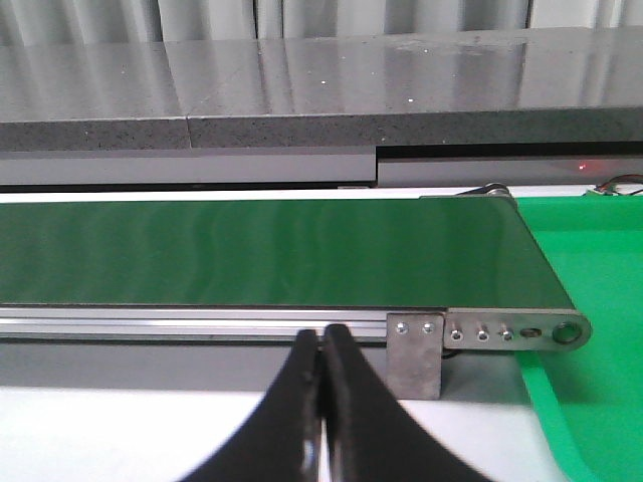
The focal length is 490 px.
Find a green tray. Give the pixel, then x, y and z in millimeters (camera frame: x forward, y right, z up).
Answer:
[593, 291], at (405, 223, -51)

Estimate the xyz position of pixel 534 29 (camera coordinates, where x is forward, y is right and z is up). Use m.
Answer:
(1.030, 0.447, 0.412)

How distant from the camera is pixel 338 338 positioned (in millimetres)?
105

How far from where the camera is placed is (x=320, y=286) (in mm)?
313

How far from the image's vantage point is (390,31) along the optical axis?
3.756ft

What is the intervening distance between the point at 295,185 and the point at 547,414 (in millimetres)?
412

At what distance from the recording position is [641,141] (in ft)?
1.784

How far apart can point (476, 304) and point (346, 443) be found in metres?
0.238

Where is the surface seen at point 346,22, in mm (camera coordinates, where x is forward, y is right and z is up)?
(1145, 64, 476)

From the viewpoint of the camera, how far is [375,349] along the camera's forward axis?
1.069 feet

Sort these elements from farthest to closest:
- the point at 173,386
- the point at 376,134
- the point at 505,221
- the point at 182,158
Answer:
the point at 182,158 → the point at 376,134 → the point at 505,221 → the point at 173,386

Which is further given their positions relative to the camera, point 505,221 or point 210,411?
point 505,221

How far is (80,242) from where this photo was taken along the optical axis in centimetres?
37.8

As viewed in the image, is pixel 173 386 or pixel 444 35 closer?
pixel 173 386

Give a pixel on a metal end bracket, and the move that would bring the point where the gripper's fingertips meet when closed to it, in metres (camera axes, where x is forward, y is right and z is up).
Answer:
(482,336), offset (0.171, 0.092, -0.030)

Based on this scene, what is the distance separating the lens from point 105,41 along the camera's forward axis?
47.12 inches

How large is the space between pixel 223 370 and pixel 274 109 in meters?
0.335

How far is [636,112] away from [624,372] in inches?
12.78

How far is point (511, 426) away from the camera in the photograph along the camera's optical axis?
0.300m
